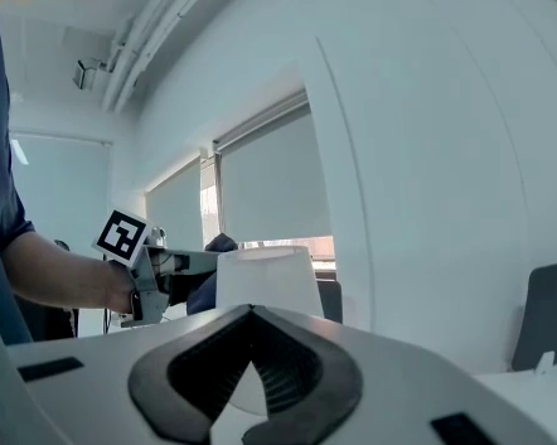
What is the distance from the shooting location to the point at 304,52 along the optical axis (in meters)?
0.579

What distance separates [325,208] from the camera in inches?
30.13

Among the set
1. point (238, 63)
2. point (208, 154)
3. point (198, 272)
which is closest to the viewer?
point (198, 272)

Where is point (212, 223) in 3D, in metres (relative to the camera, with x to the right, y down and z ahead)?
(-0.443, 0.010, 1.228)

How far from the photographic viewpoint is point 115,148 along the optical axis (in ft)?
5.471

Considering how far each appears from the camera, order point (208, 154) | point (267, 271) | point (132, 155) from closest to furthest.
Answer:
point (267, 271) < point (208, 154) < point (132, 155)

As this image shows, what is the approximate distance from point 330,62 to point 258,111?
0.473 metres

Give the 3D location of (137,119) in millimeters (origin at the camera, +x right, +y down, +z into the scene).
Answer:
(-1746, -1307, 1831)

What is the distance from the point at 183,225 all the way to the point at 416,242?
143.3cm

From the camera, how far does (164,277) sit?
0.773 ft

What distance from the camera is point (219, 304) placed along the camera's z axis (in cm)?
19.9

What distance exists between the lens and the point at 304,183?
2.691 ft

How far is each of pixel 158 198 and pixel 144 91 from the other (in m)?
1.583

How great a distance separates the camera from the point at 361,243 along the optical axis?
0.512 metres

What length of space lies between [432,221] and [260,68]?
2.916 ft

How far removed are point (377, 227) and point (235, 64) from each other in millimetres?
1029

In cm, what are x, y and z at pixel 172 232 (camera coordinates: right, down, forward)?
(-91.4, 9.2, 148.9)

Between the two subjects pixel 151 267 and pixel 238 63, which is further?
pixel 238 63

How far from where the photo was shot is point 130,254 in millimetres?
194

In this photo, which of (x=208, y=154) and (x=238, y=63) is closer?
(x=238, y=63)

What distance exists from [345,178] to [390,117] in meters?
0.213

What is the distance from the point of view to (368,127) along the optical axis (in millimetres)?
489

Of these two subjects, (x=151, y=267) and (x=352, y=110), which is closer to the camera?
(x=151, y=267)
